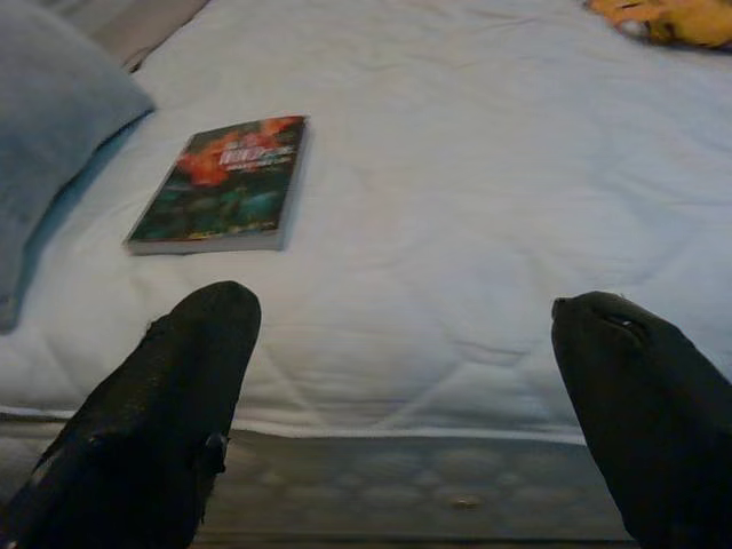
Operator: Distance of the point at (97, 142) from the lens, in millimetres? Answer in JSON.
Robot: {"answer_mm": 536}
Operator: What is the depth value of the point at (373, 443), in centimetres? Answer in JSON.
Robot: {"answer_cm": 36.5}
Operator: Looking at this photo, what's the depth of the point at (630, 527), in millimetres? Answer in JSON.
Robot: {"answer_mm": 71}
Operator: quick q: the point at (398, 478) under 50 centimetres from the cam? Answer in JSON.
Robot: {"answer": true}
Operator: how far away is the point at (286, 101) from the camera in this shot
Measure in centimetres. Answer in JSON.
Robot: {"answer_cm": 61.9}
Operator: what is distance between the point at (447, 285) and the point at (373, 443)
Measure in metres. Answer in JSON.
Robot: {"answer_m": 0.135}
